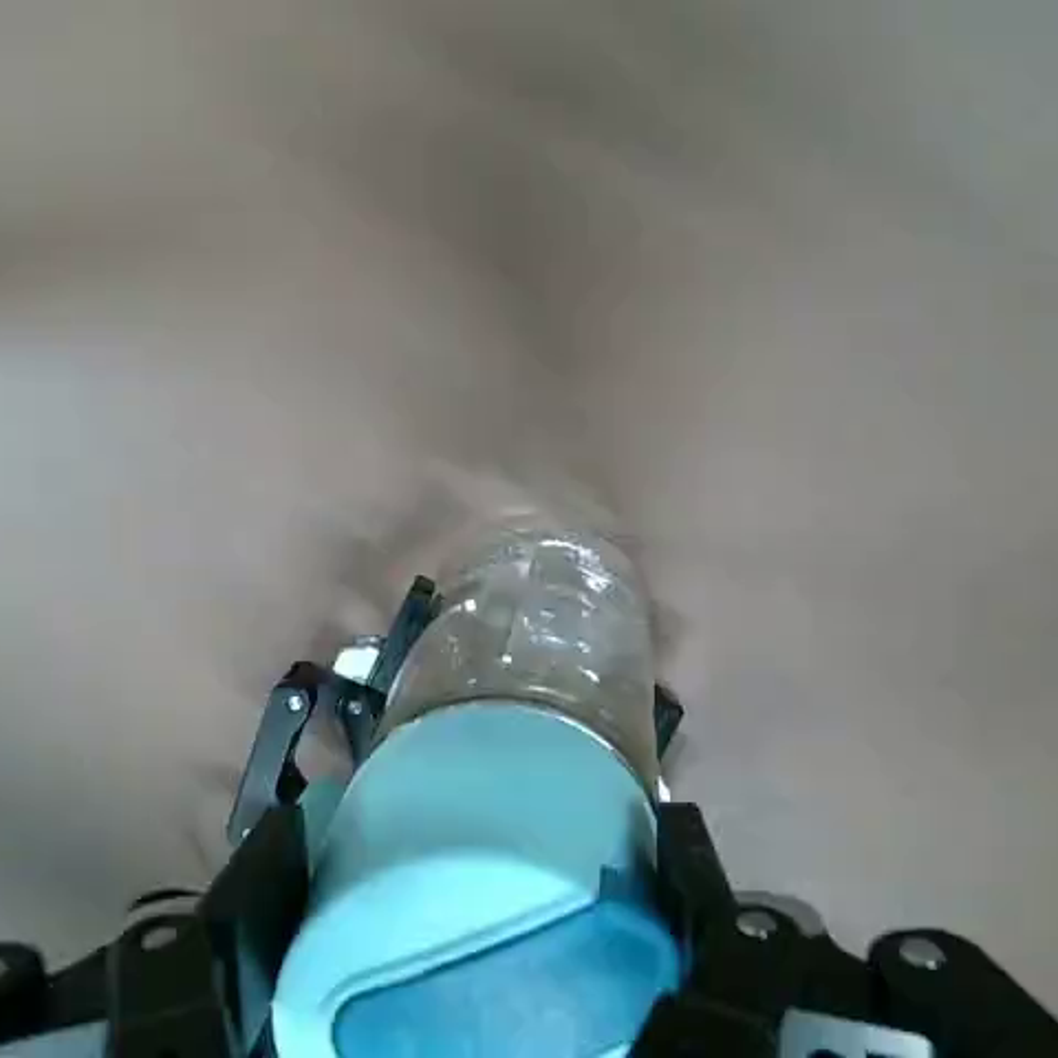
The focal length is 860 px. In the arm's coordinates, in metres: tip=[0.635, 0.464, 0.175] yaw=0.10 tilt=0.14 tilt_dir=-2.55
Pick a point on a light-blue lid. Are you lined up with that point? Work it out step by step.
Light-blue lid: pixel (483, 882)
Going straight down, the gripper lands at: (484, 831)
Offset right in the image ~ 0.006 m
Offset up in the image ~ 0.010 m (as if seen from straight overhead; perspective puts the point's pixel below the landing spot)
Image right, in the arm's axes = (cos(yaw), sin(yaw)) = (cos(0.10), sin(0.10)) = (0.995, 0.100)
Image up, in the arm's axes = (-sin(yaw), cos(yaw)) = (-0.100, 0.995)
Move = offset right * image right + offset up * image up = 0.006 * (0.995, 0.100) + 0.010 * (-0.100, 0.995) = (0.005, 0.011) m
Target = tip + move = (0.635, 0.464) + (0.005, 0.011) = (0.640, 0.475) m
Length of the move = sqrt(0.005**2 + 0.011**2) = 0.012 m
Lined up (within 0.02 m)? 0.012 < 0.02, so yes
